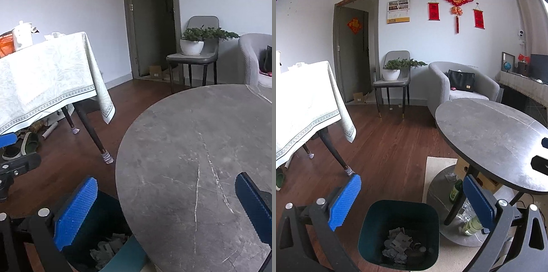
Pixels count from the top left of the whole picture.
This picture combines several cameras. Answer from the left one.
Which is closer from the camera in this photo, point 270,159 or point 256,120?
point 270,159

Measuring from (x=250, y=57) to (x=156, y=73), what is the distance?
1.638 meters

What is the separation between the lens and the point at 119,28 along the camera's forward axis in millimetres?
2026

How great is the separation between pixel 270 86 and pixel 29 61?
122.3cm

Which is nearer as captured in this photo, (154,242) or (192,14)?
(154,242)

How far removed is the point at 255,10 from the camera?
3.077 feet

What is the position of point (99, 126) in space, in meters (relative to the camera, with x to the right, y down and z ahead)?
(-0.306, -0.078, 1.424)

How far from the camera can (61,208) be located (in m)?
0.078

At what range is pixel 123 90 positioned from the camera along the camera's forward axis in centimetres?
214.4

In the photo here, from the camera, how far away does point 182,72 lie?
187.5 cm

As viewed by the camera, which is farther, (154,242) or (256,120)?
(256,120)

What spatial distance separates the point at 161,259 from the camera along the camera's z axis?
0.111 m

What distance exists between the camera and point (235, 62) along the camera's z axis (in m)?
1.358

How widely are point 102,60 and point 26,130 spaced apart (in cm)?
127.2

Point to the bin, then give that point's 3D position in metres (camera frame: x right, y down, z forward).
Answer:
(109, 250), at (-0.114, 0.417, 0.528)

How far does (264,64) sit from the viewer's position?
3.113 feet

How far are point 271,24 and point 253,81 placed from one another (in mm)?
822

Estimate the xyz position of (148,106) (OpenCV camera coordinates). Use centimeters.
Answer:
(11.4, -27.3, 159.3)

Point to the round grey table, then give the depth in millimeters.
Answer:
(250, 161), 175 millimeters
